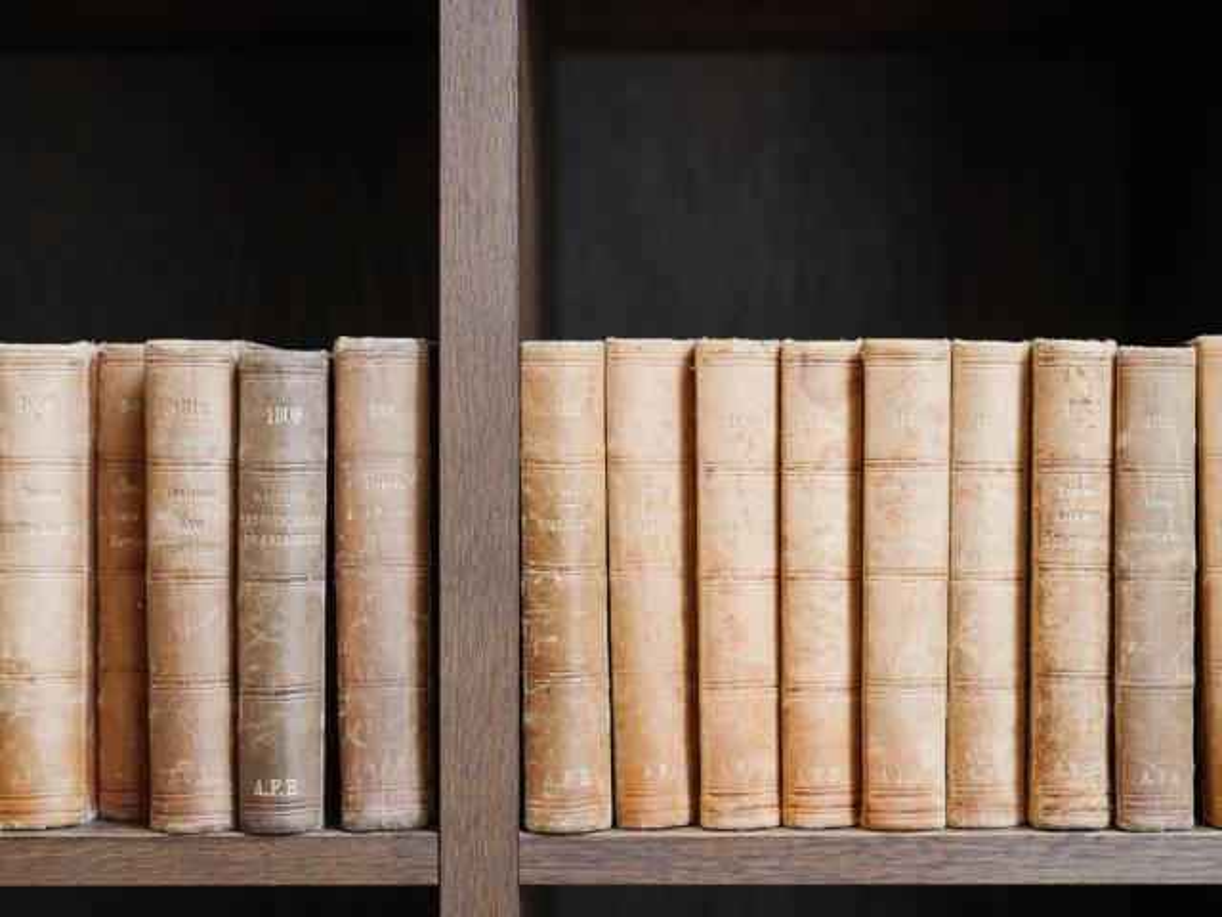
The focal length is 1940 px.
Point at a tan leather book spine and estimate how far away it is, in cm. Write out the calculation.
Pixel: (384, 583)
Edge pixels: (380, 339), (388, 828)
Size in pixels = √((388 - 380)² + (828 - 339)²) = 489 px
True size ≈ 20.0 cm
Depth = focal length × true size / size in pixels = 1940 × 20.0 / 489 = 79.3 cm
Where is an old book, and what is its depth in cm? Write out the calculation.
Pixel: (650, 581)
Edge pixels: (650, 341), (653, 826)
Size in pixels = √((653 - 650)² + (826 - 341)²) = 485 px
True size ≈ 20.0 cm
Depth = focal length × true size / size in pixels = 1940 × 20.0 / 485 = 80.0 cm
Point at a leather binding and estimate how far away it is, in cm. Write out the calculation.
Pixel: (904, 581)
Edge pixels: (904, 830), (907, 341)
Size in pixels = √((907 - 904)² + (830 - 341)²) = 489 px
True size ≈ 20.0 cm
Depth = focal length × true size / size in pixels = 1940 × 20.0 / 489 = 79.3 cm
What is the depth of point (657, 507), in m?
0.80
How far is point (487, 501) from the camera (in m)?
0.79
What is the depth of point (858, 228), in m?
1.03
